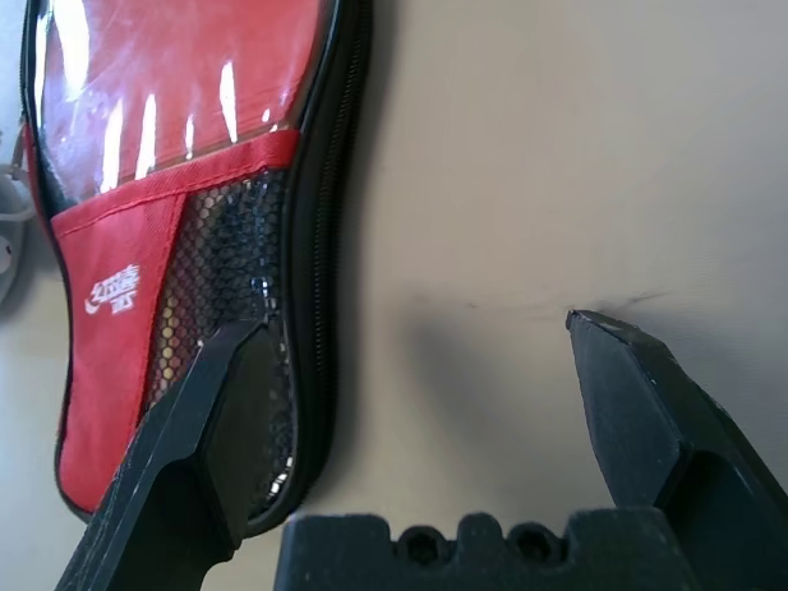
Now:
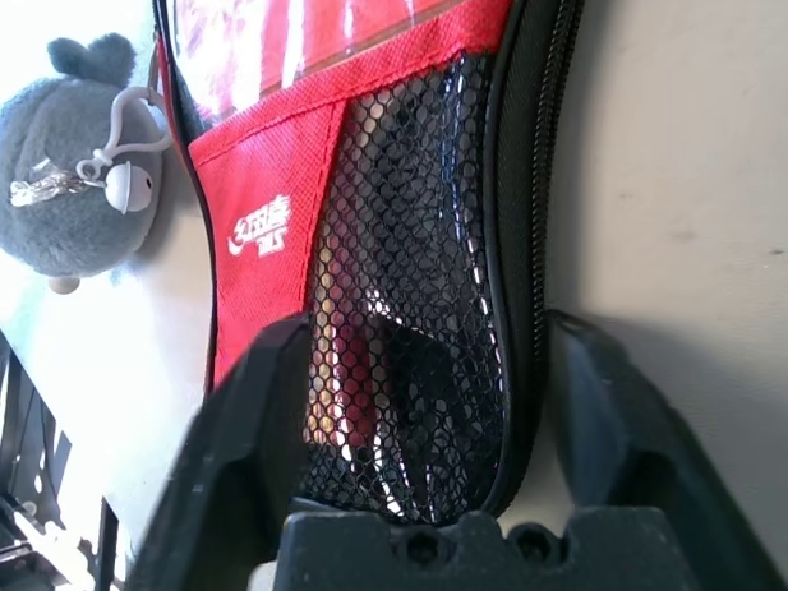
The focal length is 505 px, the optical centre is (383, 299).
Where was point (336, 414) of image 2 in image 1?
hidden
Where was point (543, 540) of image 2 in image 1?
on the gripper
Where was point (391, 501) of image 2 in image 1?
hidden
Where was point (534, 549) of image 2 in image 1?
on the gripper
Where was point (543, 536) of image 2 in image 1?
on the gripper
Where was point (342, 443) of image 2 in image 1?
hidden
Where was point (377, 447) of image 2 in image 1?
hidden
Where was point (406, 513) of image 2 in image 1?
hidden
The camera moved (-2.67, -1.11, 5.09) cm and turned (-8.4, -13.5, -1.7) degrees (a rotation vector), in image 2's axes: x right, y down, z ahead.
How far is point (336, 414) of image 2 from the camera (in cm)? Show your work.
Same point in image 1: hidden, so can't triangulate
Depth by eye ~ 13.8 cm
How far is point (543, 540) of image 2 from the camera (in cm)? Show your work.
Same point in image 1: it moves with the camera, so can't triangulate
Depth by eye ~ 6.3 cm
